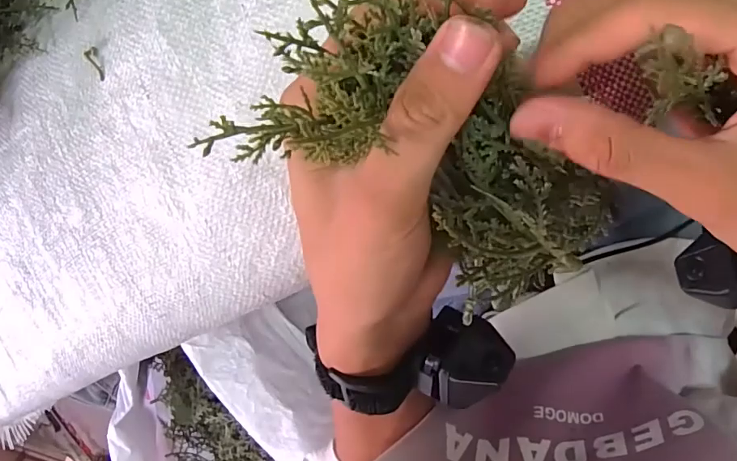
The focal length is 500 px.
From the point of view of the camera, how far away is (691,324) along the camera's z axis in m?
0.32

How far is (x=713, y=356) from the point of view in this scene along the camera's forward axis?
302 mm

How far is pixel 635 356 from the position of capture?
307mm

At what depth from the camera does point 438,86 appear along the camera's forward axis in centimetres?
12.4

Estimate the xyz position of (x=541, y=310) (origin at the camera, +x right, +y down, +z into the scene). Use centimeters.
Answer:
(11.7, 5.6, 32.6)

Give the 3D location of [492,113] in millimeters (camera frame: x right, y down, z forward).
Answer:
(38, -37, 149)

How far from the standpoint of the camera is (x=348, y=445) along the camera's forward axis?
0.29 m

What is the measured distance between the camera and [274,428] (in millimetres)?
419

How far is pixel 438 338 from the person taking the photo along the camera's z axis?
22.6cm

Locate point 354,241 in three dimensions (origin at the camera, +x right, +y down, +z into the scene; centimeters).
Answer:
(-0.4, 0.4, 15.8)

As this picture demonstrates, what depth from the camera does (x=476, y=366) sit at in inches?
8.09

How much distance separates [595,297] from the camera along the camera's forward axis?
1.074 feet
